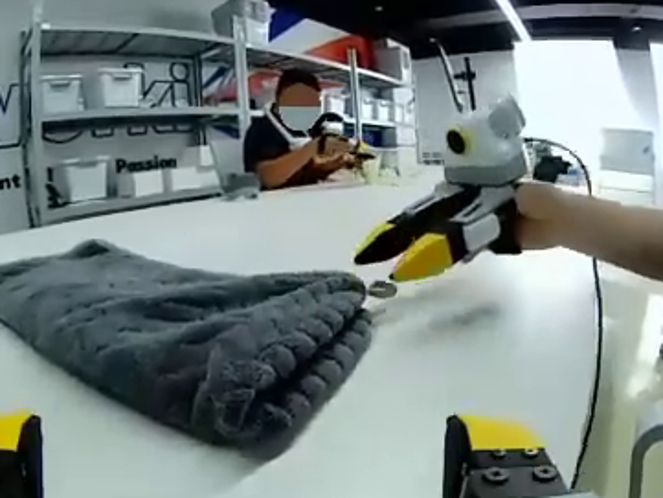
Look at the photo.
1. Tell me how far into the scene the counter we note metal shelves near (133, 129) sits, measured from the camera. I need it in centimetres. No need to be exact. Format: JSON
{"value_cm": 292}
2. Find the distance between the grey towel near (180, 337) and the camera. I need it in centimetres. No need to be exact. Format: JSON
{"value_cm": 19}
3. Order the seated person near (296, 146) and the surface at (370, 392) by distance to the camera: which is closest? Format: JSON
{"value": "surface at (370, 392)"}
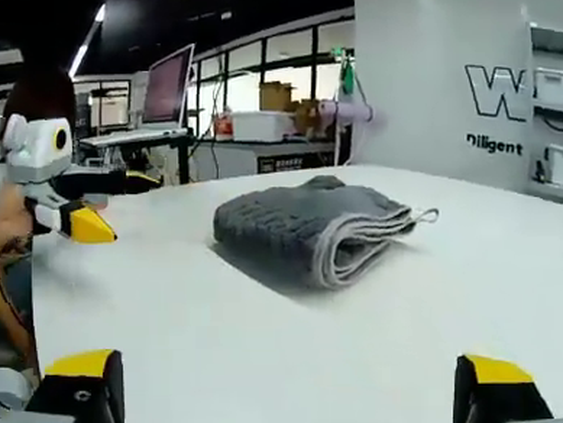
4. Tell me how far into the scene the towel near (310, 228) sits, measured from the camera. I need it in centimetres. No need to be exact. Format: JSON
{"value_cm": 26}
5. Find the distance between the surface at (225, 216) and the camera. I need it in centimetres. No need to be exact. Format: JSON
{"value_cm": 35}
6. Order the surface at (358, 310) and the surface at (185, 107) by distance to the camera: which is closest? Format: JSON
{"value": "surface at (358, 310)"}
